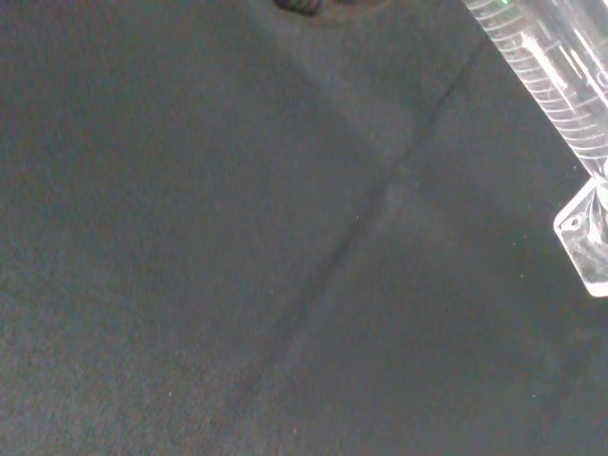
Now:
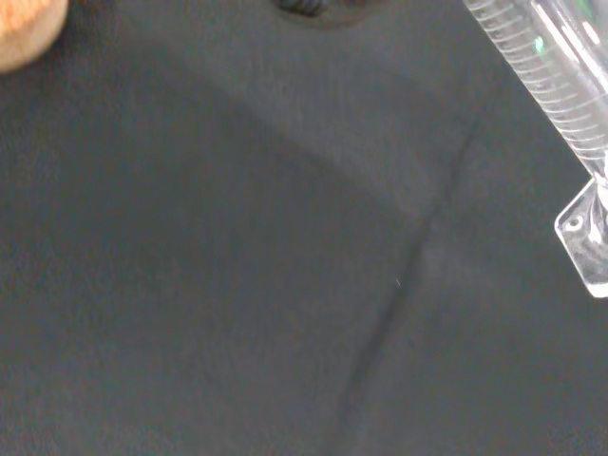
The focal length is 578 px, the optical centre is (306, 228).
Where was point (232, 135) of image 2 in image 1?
[226, 32]
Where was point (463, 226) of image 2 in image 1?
[428, 173]
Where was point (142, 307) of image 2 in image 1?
[105, 201]
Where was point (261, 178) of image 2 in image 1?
[248, 86]
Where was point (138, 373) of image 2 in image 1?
[91, 269]
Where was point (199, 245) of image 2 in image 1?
[173, 147]
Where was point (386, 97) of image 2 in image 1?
[387, 25]
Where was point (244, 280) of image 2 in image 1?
[213, 191]
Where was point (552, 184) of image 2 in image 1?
[514, 147]
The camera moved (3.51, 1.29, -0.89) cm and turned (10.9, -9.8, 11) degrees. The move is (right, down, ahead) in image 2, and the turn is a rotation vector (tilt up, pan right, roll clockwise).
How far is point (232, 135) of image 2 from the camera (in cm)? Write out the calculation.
Same point in image 1: (226, 32)
Lens distortion: small
Corrected for the turn = (226, 32) rotated by (-10.9, 9.8, -11) degrees = (303, 158)
Shift in x = 303 - 232 = 71 px
Pixels from centre = 303 - 306 = -3 px
Depth = (focal length * move right - pixels from centre * move ahead) / shift = (578 * 3.51 - (-3) * (-0.89)) / 71 = (2028.78 - 2.67) / 71 = 2026.11 / 71 = 28.5 cm
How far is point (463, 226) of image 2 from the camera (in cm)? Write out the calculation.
Same point in image 1: (428, 173)
Lens distortion: small
Corrected for the turn = (428, 173) rotated by (-10.9, 9.8, -11) degrees = (532, 250)
Shift in x = 532 - 463 = 69 px
Pixels from centre = 532 - 306 = 226 px
Depth = (focal length * move right - pixels from centre * move ahead) / shift = (578 * 3.51 - 226 * (-0.89)) / 69 = (2028.78 - (-201.14)) / 69 = 2229.92 / 69 = 32.3 cm
